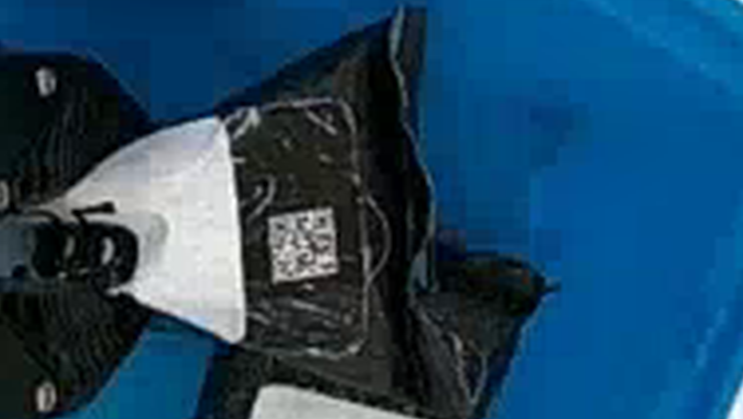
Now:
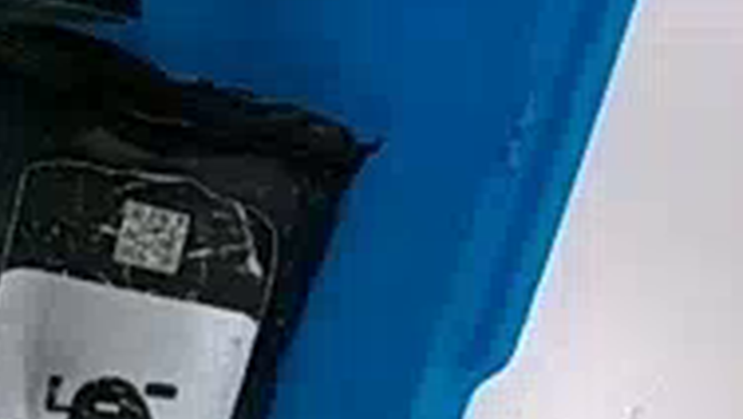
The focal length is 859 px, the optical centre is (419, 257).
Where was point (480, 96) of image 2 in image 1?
[662, 298]
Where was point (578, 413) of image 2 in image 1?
out of view
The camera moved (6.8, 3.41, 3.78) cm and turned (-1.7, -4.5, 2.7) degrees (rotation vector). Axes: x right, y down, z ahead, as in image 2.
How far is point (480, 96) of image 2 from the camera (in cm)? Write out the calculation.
Match in image 1: (662, 298)
Lens distortion: small
Corrected for the turn = (662, 298) rotated by (1.7, 4.5, -2.7) degrees = (738, 260)
Disparity in x = 738 - 480 = 258 px
Pixels from centre = 738 - 419 = 319 px
Depth = (focal length * move right - pixels from centre * move ahead) / disparity = (859 * 6.8 - 319 * 3.78) / 258 = (5841.2 - 1205.82) / 258 = 4635.38 / 258 = 18.0 cm
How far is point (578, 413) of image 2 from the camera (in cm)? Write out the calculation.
Match in image 1: out of view, so can't triangulate
Depth ~ 27.9 cm
